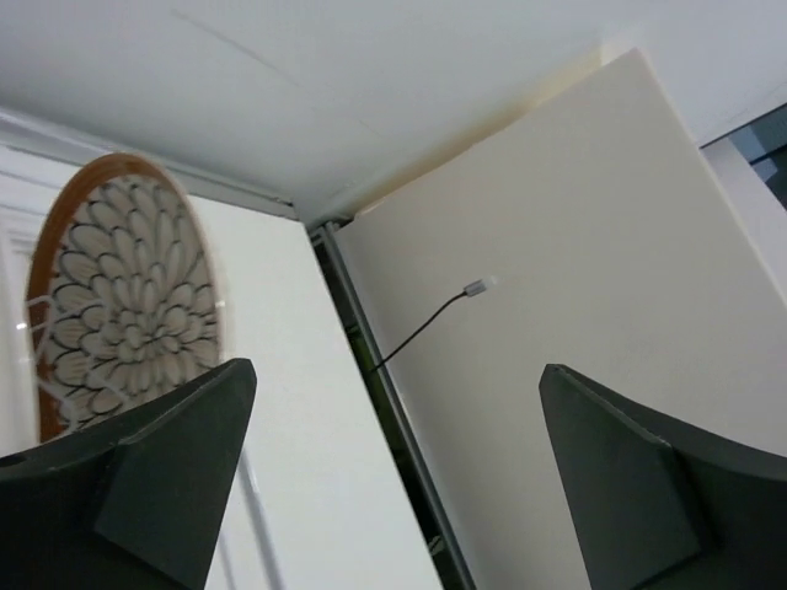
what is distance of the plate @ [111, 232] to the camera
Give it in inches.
10.5
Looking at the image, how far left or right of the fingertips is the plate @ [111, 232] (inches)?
left: 6.2
